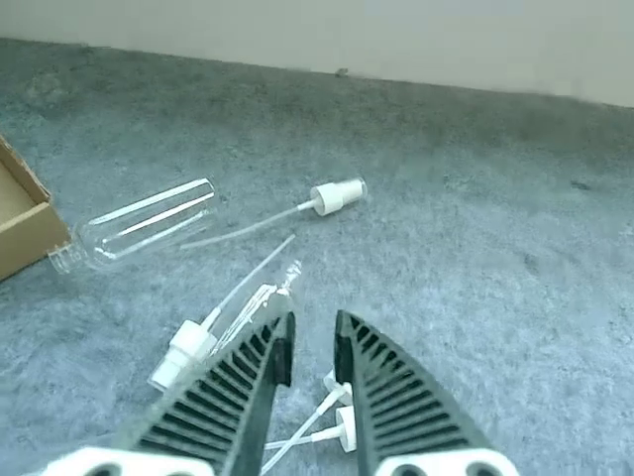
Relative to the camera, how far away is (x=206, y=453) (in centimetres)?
7.9

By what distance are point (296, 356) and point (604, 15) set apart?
0.402 m

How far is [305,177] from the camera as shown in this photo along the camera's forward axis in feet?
1.225

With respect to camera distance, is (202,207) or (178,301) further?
(202,207)

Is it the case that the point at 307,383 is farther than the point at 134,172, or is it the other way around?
the point at 134,172

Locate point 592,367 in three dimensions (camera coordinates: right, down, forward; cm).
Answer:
(17.3, 8.4, 29.3)

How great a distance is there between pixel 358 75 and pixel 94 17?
268 millimetres

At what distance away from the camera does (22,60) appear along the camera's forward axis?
437 mm

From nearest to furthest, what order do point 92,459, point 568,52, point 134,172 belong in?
point 92,459, point 134,172, point 568,52

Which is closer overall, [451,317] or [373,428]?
[373,428]

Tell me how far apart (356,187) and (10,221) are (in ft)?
0.759

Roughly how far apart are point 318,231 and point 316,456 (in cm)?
15.6

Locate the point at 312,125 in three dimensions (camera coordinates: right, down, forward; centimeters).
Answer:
(-1.4, -10.5, 41.3)

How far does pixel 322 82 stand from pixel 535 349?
12.36 inches

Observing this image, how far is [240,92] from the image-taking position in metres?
0.434

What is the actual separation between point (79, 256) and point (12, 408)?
103mm

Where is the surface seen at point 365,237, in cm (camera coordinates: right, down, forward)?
(2.8, -0.1, 34.0)

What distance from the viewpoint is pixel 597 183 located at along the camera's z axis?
0.397 m

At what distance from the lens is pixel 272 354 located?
11.3cm

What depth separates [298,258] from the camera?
1.062ft

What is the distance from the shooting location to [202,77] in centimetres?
44.4

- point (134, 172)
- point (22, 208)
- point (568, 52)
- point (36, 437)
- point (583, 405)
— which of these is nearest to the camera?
point (36, 437)

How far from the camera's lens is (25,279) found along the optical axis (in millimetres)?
296
